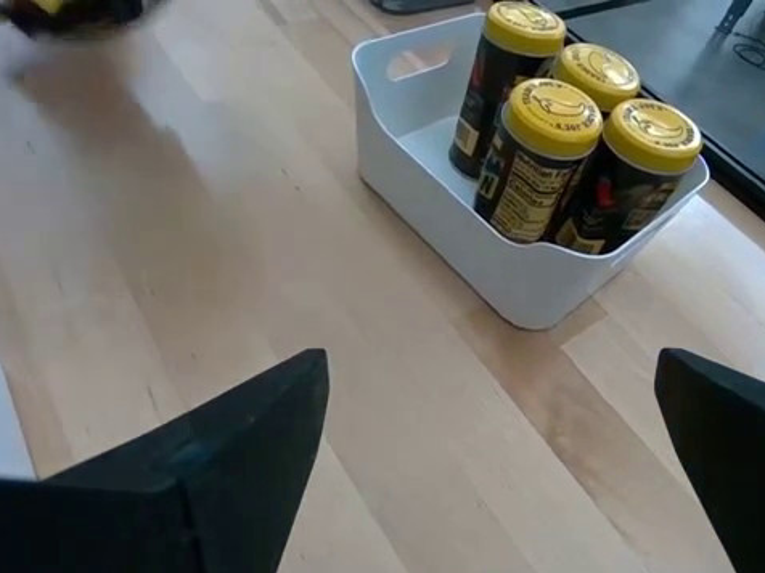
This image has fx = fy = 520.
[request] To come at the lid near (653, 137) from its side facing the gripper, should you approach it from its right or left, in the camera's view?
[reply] left
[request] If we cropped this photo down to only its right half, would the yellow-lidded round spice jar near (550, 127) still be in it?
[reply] yes
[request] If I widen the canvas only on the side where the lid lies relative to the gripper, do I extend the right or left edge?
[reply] right
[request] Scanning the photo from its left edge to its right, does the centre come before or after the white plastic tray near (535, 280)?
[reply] before
